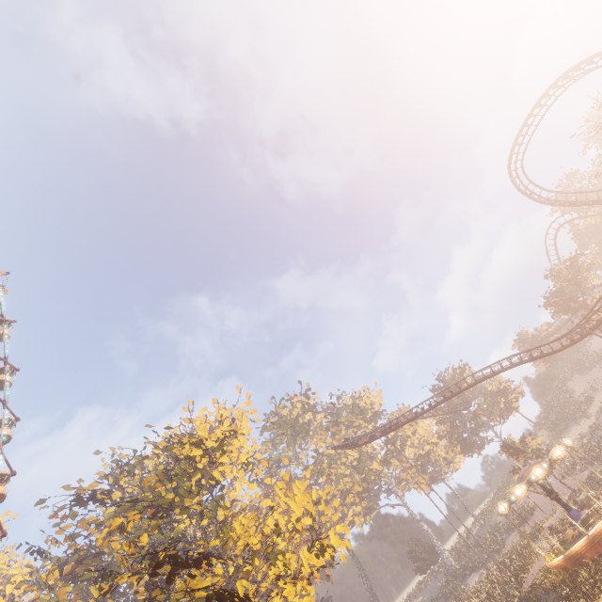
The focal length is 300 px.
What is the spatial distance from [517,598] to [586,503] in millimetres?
8927

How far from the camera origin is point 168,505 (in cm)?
1630

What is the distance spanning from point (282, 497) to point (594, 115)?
11415 centimetres

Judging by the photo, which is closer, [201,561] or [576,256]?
[201,561]

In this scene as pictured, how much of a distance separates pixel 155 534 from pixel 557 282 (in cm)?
5241

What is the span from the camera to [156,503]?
1659 centimetres

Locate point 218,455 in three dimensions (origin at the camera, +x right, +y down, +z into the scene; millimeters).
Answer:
(-4836, 9092, 17688)

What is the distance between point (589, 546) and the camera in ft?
59.6

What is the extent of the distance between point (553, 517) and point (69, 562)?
49.9 m

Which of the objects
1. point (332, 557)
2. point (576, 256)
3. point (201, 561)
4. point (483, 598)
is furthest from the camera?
point (576, 256)

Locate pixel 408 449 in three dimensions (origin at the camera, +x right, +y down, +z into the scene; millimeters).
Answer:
(22319, 30700, 62375)

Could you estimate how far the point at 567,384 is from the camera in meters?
61.6

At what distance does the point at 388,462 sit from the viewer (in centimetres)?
5366

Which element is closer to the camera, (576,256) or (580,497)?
(580,497)

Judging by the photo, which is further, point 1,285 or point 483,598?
point 1,285

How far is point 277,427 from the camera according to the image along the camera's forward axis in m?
62.9

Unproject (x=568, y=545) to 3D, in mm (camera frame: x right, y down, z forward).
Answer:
(17337, 15813, 19500)

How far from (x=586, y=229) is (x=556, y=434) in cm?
5137

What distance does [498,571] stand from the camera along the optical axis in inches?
1187

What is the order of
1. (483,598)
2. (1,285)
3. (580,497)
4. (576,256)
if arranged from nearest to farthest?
(483,598)
(580,497)
(1,285)
(576,256)

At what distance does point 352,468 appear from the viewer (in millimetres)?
56844

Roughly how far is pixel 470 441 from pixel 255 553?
4973 centimetres

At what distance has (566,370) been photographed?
212 feet
